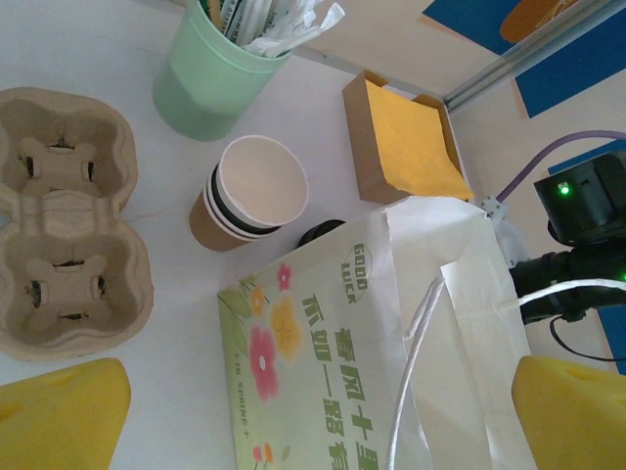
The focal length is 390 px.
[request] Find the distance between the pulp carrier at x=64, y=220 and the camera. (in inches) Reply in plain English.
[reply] The pulp carrier at x=64, y=220 lies at roughly 11.3 in from the camera.
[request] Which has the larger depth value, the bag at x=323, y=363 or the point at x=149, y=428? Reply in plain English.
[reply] Looking at the bag at x=323, y=363 and the point at x=149, y=428, the one further back is the point at x=149, y=428.
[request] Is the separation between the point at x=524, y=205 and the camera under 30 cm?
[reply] no
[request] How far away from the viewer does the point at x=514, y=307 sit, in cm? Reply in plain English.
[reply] The distance between the lens and the point at x=514, y=307 is 26.6 cm.
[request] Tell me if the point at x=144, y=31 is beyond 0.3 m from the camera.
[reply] yes
